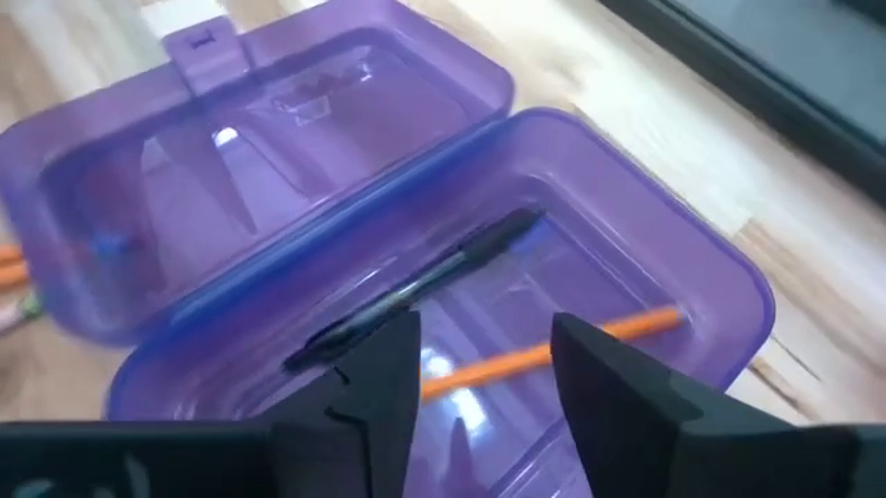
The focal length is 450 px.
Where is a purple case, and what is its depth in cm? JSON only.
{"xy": [231, 192], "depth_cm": 21.6}
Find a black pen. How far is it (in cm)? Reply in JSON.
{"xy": [487, 242], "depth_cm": 21.2}
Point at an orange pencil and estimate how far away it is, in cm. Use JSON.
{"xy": [654, 320], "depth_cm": 20.0}
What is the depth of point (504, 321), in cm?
20.1
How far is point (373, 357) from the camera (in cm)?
7.9
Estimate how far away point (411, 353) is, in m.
0.087
